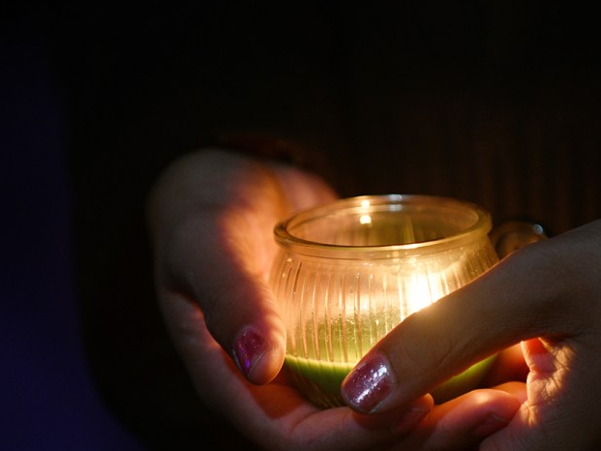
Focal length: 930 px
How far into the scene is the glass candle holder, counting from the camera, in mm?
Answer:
247 mm
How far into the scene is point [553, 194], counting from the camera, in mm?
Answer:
290 mm
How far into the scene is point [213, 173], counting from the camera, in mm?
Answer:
321 mm
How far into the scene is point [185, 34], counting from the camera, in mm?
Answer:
329 mm
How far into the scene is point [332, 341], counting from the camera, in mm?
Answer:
251 mm
